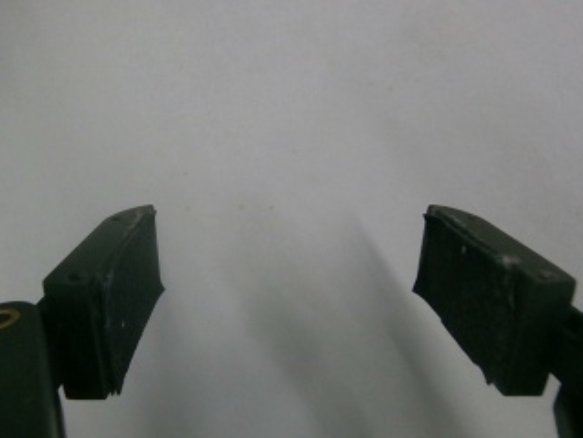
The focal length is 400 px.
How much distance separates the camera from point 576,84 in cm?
14.9

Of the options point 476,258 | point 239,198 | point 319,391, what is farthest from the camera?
point 239,198

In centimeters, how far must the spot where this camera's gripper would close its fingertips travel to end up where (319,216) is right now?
2.6

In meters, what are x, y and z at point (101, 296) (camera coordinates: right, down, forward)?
(-0.032, 0.013, 0.065)

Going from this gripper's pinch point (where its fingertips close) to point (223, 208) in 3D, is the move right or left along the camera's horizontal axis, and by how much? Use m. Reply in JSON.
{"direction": "left", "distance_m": 0.026}

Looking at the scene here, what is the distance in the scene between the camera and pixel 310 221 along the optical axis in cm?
13.6

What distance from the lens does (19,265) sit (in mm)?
135

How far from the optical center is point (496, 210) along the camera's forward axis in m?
0.135

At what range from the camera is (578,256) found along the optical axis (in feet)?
0.424

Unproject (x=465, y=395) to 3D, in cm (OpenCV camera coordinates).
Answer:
(5.1, 5.1, 11.8)

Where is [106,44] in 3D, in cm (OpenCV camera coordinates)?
(-8.0, -7.5, 16.5)

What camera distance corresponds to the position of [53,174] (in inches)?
5.74

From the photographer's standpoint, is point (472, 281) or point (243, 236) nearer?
point (472, 281)

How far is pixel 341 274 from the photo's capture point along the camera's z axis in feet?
0.427

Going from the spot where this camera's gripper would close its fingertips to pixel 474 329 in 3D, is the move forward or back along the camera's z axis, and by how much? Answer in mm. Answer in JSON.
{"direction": "back", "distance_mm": 33}

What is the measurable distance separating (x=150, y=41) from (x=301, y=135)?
80 millimetres

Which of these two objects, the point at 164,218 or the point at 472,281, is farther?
the point at 164,218

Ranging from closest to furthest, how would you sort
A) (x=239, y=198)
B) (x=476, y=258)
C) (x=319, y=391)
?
(x=476, y=258) < (x=319, y=391) < (x=239, y=198)

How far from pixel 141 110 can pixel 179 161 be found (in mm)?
29

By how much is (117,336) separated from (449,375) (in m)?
0.096

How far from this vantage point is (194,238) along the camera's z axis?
0.445ft

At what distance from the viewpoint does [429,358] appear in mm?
121

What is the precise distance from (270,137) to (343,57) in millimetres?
45

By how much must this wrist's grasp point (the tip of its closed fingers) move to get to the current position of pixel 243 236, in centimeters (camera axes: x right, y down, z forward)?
(-1.8, 0.0, 2.2)

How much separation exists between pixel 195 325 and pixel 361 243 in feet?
0.198

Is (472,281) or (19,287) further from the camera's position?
(19,287)
